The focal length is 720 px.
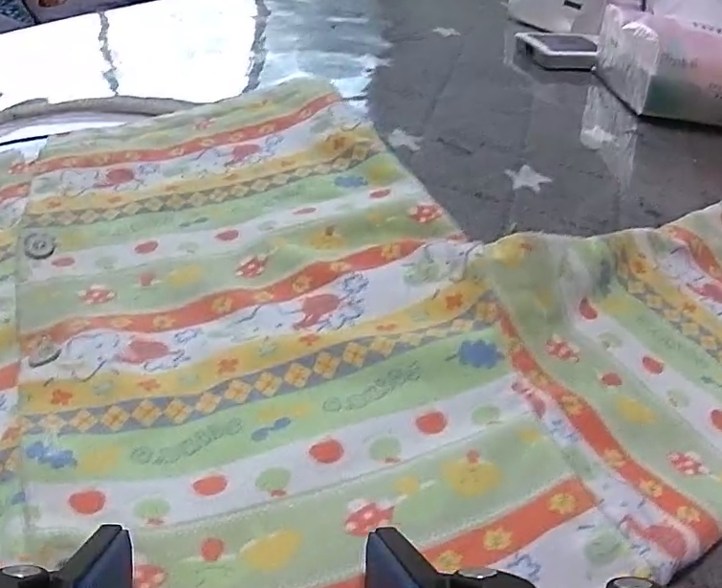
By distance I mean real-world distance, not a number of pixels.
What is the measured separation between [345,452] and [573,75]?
0.382m

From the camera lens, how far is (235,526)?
173mm

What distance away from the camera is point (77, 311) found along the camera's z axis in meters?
0.243

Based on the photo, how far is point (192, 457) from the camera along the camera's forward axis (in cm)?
19.1

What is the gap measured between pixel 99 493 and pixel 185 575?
0.035m

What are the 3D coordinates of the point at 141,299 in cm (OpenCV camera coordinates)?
(-8.2, 0.1, 25.5)

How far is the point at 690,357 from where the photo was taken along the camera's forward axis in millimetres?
246

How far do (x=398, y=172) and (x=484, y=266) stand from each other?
85 mm

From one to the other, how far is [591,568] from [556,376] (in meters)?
0.074

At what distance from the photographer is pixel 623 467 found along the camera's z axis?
19.9 centimetres

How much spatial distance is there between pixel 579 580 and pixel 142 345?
15.8 centimetres

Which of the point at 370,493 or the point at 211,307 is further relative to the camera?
the point at 211,307

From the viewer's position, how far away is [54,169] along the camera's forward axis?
32.3 cm

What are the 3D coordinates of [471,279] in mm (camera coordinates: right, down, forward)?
(40, -6, 250)

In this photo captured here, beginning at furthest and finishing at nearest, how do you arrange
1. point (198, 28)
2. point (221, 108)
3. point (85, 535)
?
point (198, 28) → point (221, 108) → point (85, 535)

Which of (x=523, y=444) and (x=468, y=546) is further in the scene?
(x=523, y=444)

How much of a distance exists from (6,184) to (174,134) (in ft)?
0.303

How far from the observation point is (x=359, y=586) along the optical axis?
0.162m

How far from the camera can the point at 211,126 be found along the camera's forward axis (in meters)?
0.365

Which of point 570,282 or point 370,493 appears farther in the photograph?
point 570,282

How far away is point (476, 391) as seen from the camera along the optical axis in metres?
0.220

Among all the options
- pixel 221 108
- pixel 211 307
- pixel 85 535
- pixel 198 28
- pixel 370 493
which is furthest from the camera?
pixel 198 28

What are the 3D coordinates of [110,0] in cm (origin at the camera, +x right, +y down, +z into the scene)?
(-62.3, -78.5, 165.1)
